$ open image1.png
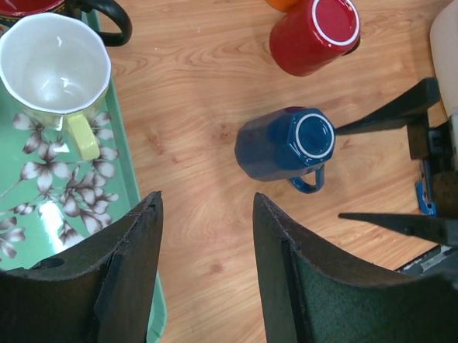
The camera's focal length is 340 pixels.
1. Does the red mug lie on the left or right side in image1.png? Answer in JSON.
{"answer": "right"}
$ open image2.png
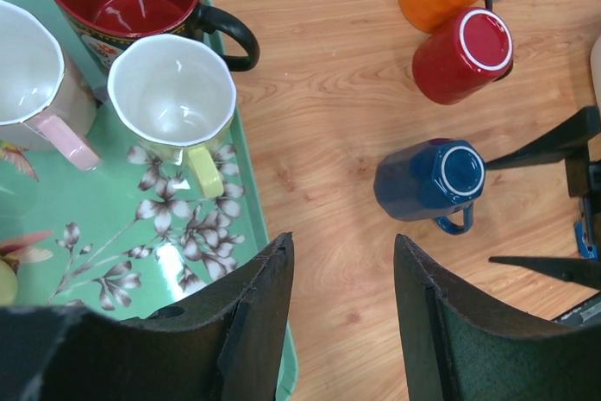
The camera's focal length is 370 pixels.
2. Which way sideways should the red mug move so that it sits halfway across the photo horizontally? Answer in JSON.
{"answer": "left"}
